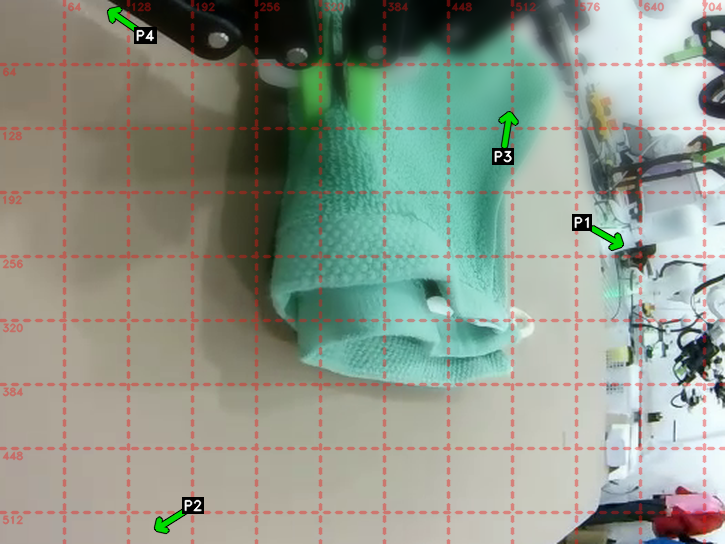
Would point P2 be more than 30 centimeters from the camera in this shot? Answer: No.
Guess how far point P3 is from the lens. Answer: Point P3 sits about 20.9 centimeters away.
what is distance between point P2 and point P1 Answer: I get 184.9 centimeters.
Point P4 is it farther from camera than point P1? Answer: No.
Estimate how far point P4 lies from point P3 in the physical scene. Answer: Around 16.6 centimeters, point to point.
